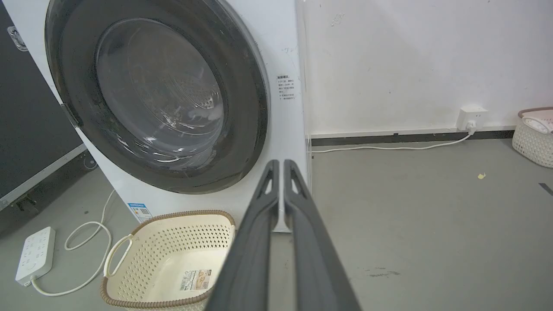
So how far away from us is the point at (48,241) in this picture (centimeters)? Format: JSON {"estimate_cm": 75.8}
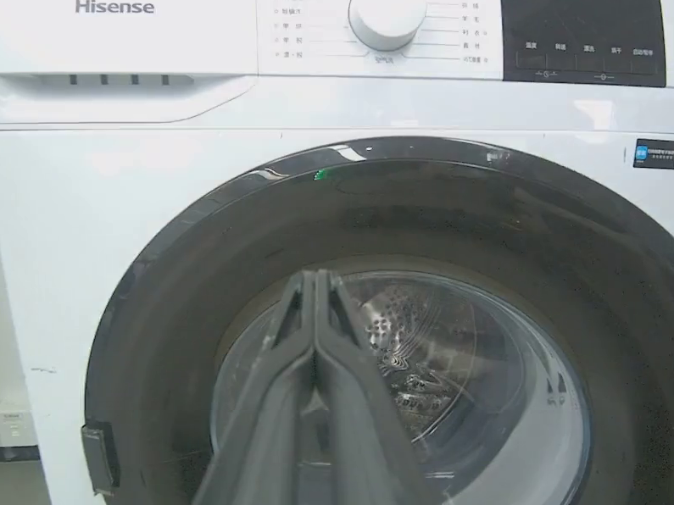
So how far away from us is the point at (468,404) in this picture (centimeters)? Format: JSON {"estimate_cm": 43.7}
